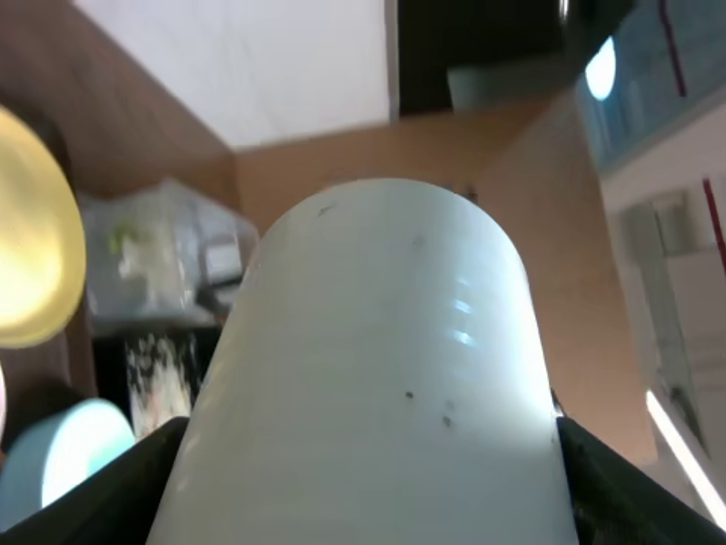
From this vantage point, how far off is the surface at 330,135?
1084 millimetres
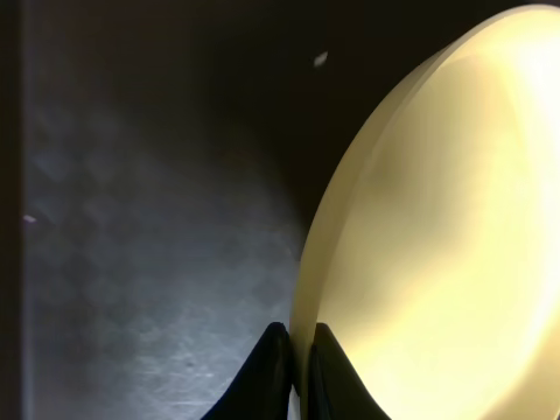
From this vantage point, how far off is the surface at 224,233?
165 millimetres
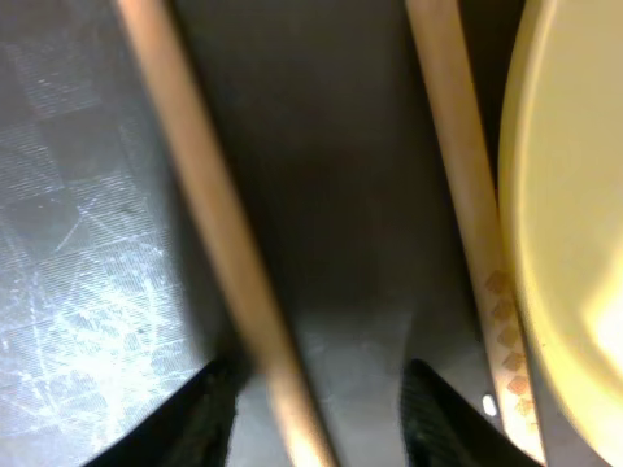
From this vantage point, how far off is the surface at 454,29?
72 millimetres
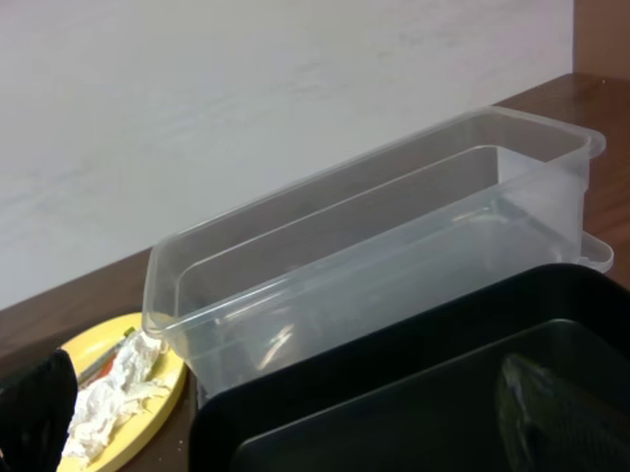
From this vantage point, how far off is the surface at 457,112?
650 millimetres
